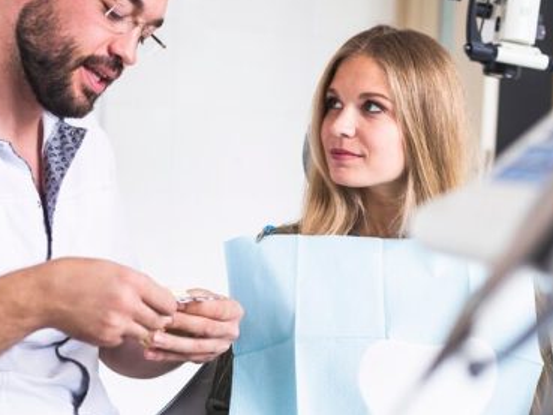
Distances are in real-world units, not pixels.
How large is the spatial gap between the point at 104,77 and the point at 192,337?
1.41 feet

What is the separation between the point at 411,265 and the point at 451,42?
2705mm

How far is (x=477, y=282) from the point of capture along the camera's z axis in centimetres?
153

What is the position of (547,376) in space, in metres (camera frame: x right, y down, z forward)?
(0.39, 0.24, 1.54)

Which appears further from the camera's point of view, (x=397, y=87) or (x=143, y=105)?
(x=143, y=105)

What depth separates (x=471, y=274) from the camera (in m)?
1.53

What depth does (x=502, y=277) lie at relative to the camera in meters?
0.39

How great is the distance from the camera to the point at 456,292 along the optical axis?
5.01 feet

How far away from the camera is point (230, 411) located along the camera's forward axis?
57.2 inches

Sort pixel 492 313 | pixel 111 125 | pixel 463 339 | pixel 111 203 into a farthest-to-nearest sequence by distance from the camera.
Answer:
pixel 111 125, pixel 111 203, pixel 492 313, pixel 463 339

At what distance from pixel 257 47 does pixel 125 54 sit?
8.29 ft

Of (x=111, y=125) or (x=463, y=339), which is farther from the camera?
(x=111, y=125)

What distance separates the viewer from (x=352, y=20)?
4273 mm

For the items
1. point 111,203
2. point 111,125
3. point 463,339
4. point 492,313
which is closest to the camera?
point 463,339

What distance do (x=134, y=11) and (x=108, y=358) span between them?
51cm

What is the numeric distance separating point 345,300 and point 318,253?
0.25 feet

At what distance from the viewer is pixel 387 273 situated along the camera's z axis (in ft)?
4.98

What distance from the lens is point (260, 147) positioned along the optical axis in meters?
4.10

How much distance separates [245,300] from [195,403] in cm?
16

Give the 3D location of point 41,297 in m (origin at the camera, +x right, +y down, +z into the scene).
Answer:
(-0.26, 0.10, 1.19)

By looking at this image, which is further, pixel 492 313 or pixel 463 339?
pixel 492 313

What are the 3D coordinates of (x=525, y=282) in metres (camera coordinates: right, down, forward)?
(0.30, 0.09, 1.30)

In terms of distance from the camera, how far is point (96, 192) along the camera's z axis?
1.60 m
